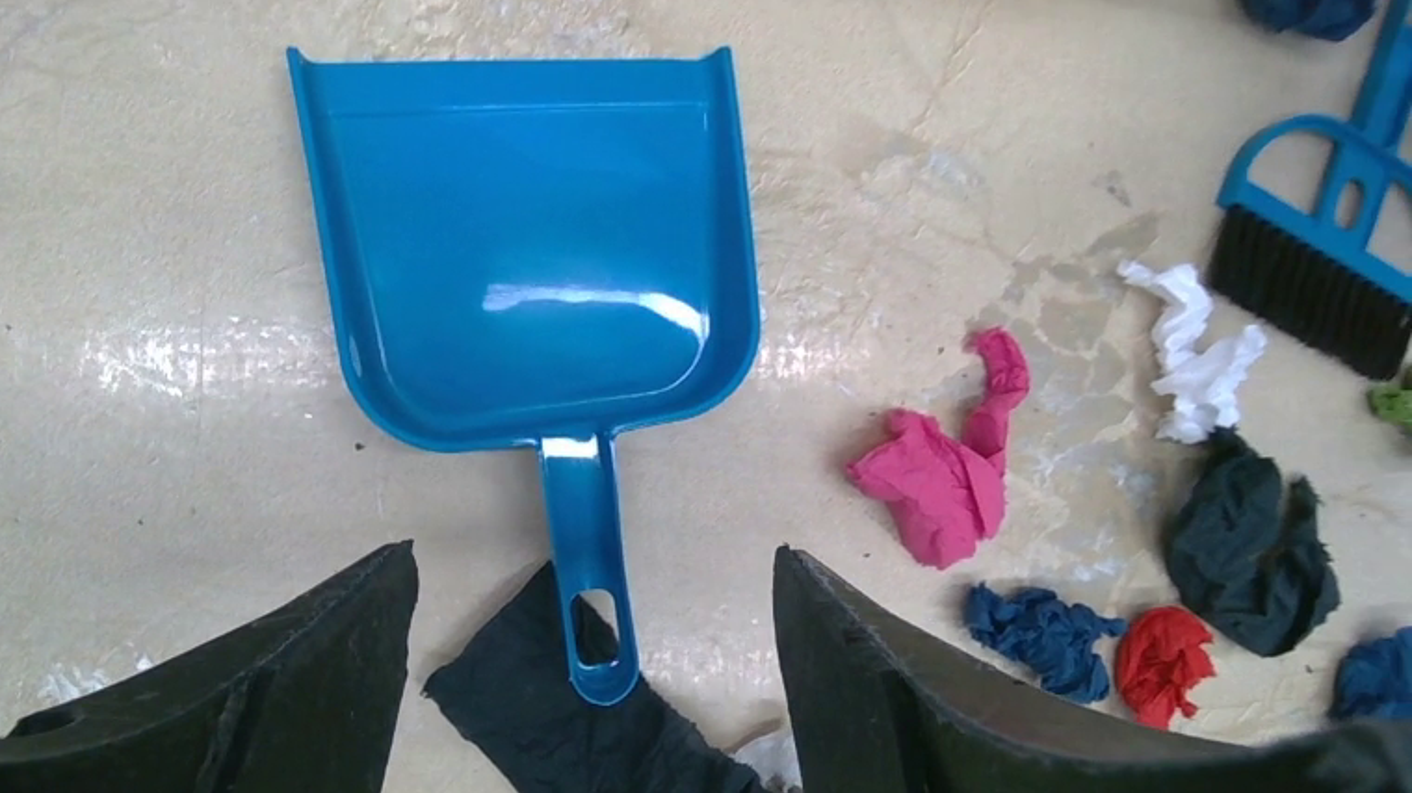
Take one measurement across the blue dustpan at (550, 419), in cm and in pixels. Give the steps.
Physical size ≈ 18.2 cm
Edges: (511, 60), (580, 695)
Apparent size = √((580 − 511)² + (695 − 60)²) = 639 px
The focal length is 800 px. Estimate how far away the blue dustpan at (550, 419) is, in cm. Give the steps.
Depth = focal length × physical size ÷ apparent size = 800 × 18.2 ÷ 639 = 22.8 cm
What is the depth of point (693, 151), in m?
0.242
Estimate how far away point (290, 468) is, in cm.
22.3
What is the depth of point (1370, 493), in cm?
31.3
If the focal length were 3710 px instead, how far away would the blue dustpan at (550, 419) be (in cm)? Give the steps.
Depth = focal length × physical size ÷ apparent size = 3710 × 18.2 ÷ 639 = 105.7 cm
